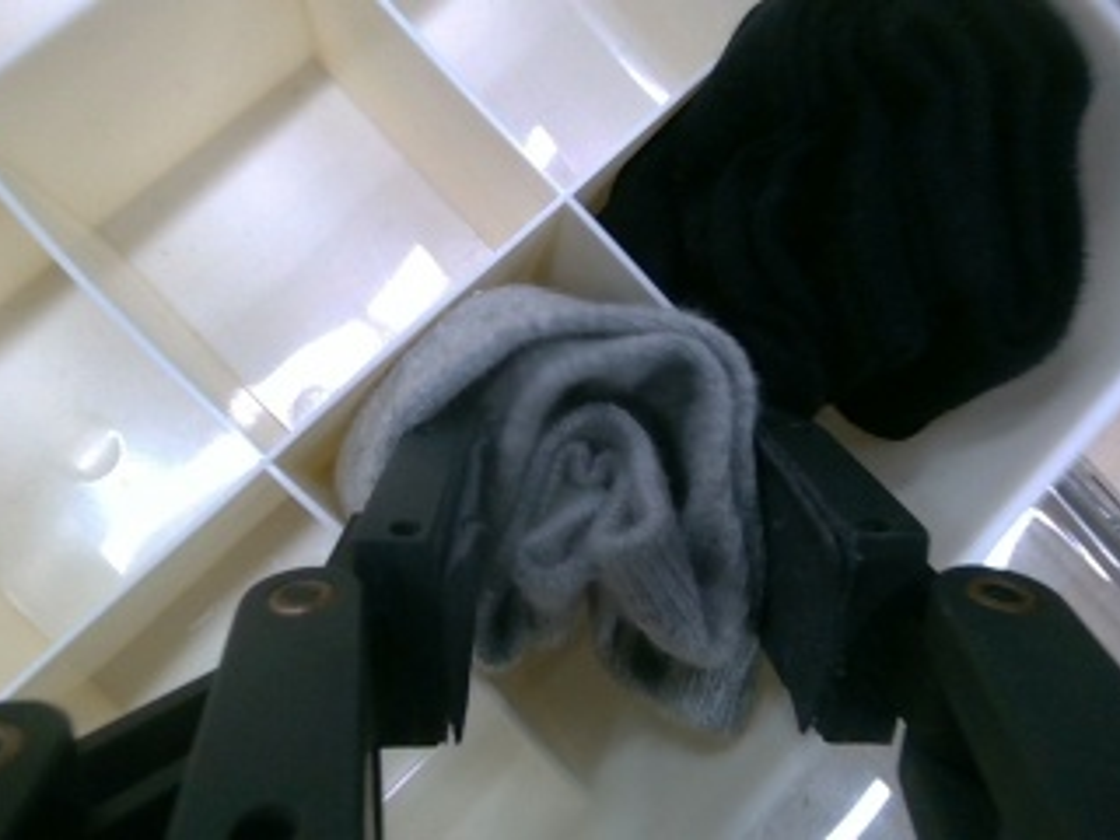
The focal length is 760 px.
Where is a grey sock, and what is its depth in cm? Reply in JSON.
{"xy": [610, 386], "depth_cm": 7.7}
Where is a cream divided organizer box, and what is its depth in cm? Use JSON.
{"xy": [155, 201], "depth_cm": 14.7}
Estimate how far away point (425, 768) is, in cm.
14.3
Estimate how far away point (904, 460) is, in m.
0.11
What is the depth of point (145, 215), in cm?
14.6
